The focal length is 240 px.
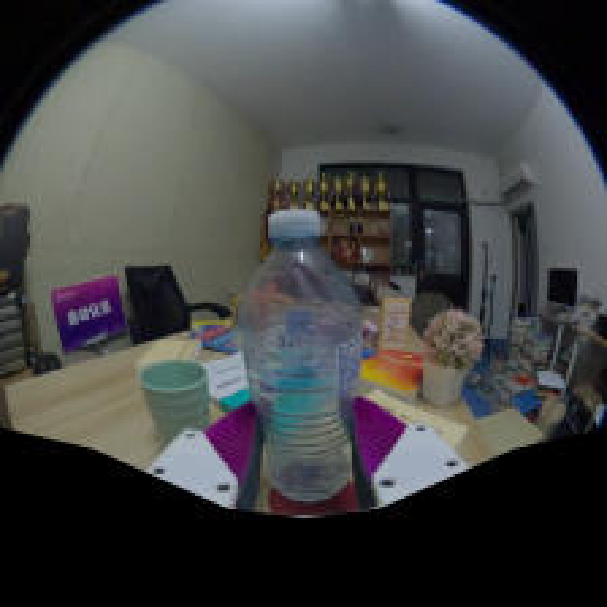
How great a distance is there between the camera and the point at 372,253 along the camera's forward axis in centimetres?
316.9

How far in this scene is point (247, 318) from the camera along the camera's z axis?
0.338ft

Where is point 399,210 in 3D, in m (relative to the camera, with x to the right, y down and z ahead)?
(1.430, -1.393, 3.187)

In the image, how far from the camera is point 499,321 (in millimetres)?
2848

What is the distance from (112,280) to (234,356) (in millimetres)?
1511

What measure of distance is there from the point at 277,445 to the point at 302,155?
416.2cm

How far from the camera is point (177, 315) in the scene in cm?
159.7

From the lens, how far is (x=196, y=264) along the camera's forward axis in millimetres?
2219

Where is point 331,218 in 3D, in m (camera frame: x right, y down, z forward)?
(0.385, -1.202, 3.230)

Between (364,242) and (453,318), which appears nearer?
(453,318)

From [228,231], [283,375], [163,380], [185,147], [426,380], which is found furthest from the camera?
[228,231]

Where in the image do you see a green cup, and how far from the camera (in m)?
(177, 396), 0.201 m

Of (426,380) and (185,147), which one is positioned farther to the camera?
(185,147)

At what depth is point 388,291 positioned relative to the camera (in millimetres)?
2965

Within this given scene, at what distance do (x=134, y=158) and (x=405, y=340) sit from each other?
2.165m

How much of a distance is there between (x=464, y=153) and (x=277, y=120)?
9.877 ft

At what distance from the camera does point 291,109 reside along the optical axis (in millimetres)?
2284

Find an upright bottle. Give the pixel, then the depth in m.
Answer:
(302, 353), 0.098 m

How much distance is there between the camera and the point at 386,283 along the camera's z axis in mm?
3129

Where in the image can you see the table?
(96, 407)
